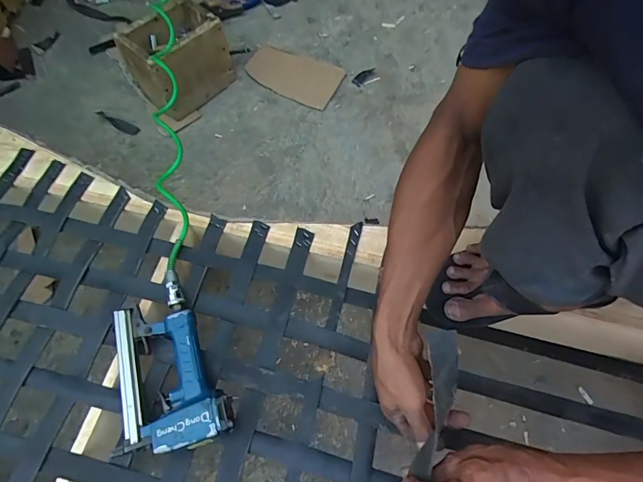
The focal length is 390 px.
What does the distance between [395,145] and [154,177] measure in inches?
21.40

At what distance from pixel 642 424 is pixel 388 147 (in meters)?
0.65

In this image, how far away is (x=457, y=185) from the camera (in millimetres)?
401

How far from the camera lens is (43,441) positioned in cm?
48.9

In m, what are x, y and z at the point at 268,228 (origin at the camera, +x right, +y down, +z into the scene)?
(-0.085, -0.020, 0.626)

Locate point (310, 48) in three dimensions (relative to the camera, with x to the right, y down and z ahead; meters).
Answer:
(-0.029, -0.519, 1.046)

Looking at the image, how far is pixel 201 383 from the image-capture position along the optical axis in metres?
0.49

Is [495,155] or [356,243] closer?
[495,155]

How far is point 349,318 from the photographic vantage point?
0.70 meters

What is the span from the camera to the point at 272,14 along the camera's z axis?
43.26 inches

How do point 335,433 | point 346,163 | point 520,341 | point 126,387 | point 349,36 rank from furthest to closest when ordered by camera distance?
point 349,36, point 346,163, point 335,433, point 520,341, point 126,387

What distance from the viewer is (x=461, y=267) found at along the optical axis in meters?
0.57

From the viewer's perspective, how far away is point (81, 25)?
3.501ft

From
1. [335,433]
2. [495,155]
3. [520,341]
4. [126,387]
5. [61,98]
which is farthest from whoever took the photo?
[61,98]

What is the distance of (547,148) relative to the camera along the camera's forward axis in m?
0.22

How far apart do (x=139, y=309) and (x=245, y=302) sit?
14.9cm

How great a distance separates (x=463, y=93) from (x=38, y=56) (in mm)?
1176

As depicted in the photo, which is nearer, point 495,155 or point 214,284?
point 495,155

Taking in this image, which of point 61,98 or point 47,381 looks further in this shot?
point 61,98

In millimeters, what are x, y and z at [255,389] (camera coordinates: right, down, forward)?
(-87, 197, 516)

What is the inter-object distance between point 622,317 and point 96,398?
2.379 ft

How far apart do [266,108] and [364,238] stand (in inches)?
20.10

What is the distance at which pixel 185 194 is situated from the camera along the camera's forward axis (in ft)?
2.76
